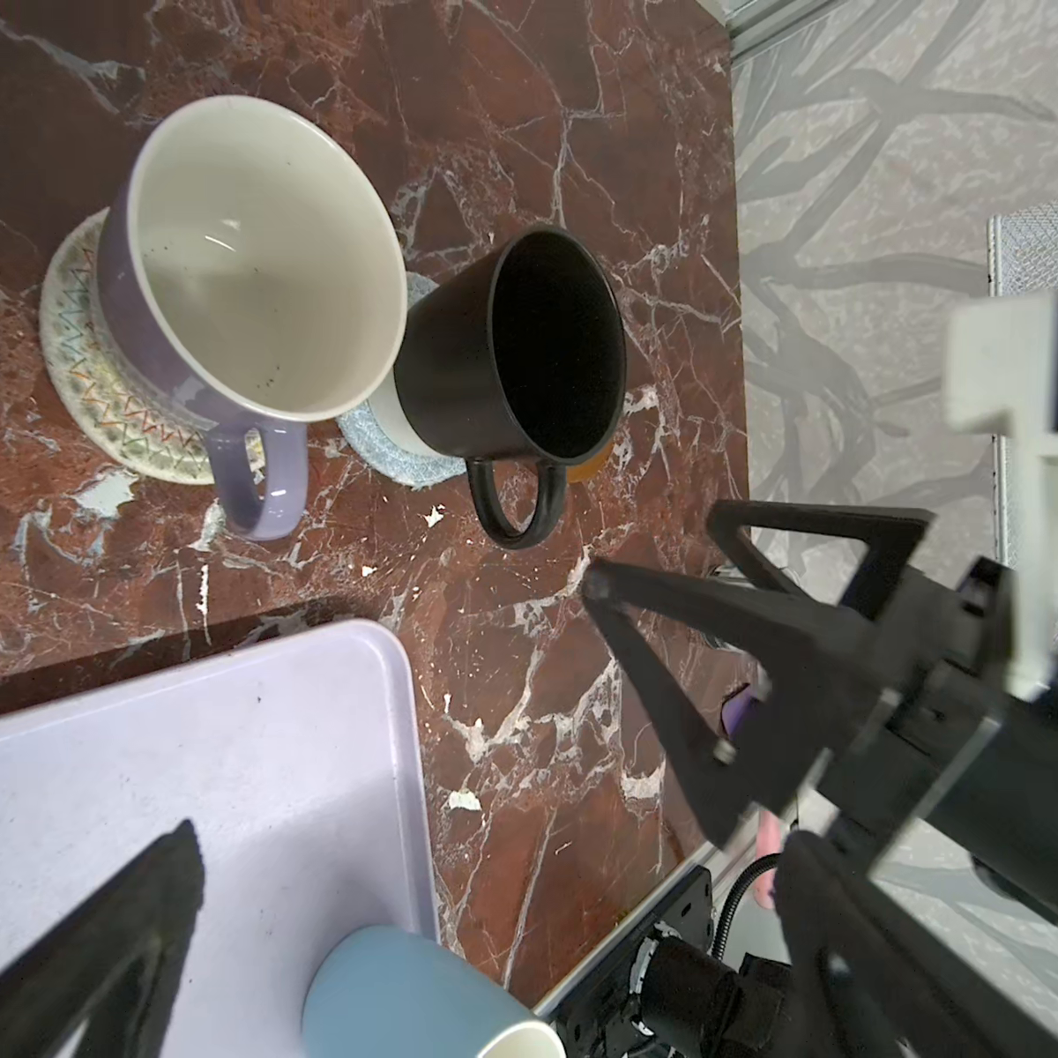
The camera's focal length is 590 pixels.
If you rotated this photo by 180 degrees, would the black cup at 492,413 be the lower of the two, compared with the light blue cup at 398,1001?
yes
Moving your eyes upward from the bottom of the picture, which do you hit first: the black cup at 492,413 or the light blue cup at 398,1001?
the light blue cup
